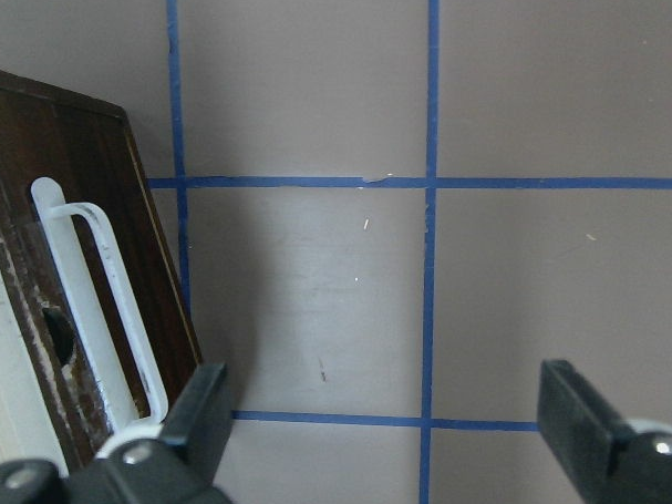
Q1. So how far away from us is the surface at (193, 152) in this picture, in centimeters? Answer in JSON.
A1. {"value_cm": 48.8}

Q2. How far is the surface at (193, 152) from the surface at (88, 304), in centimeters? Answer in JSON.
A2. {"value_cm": 19.0}

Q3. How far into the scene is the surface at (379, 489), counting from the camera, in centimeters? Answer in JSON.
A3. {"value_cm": 52.3}

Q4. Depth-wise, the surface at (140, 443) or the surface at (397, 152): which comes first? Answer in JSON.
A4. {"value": "surface at (140, 443)"}

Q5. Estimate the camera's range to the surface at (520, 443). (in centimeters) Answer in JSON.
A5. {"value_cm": 50.2}

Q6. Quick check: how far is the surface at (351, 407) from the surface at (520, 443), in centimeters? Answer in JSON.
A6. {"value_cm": 16.9}

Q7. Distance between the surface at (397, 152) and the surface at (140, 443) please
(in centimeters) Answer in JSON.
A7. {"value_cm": 40.0}

